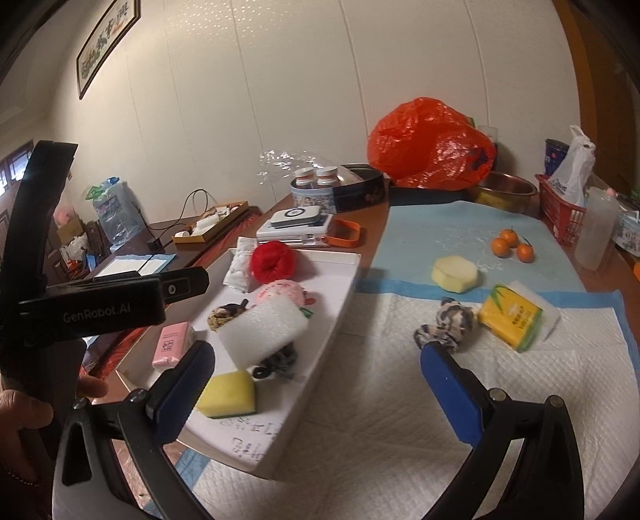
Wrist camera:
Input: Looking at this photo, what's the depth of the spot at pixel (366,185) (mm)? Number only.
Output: 556
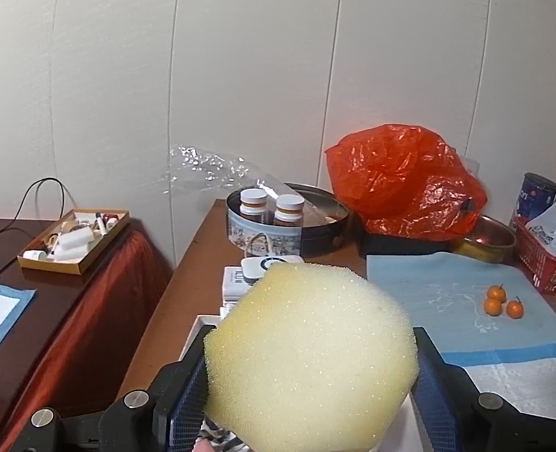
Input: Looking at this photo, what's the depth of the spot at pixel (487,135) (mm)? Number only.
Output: 788
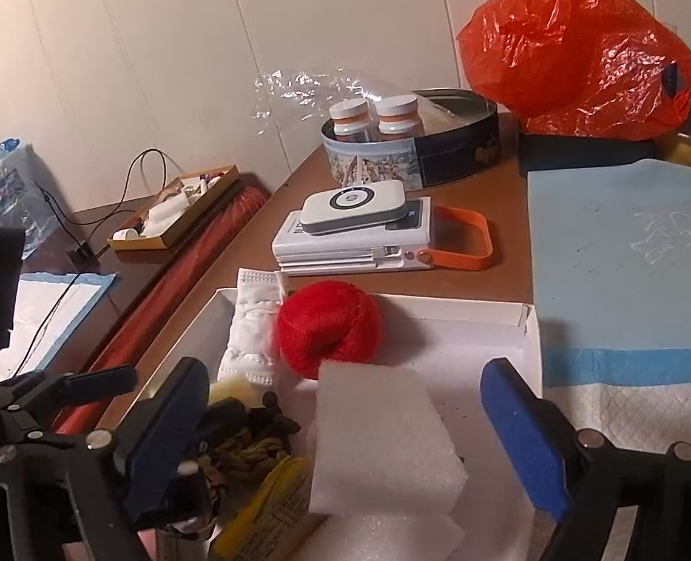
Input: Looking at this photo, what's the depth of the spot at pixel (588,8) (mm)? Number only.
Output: 265
